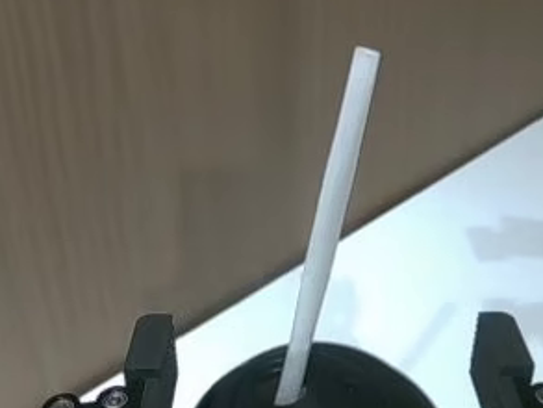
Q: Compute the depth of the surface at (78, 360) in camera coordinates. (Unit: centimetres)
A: 38.5 cm
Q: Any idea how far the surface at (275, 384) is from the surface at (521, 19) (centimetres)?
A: 40.5 cm
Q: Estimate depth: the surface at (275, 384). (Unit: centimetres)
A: 24.3 cm
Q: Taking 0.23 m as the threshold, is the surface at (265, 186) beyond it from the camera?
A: Yes
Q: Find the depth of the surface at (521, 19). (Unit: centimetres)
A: 54.2 cm
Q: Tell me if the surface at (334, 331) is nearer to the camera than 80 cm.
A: Yes
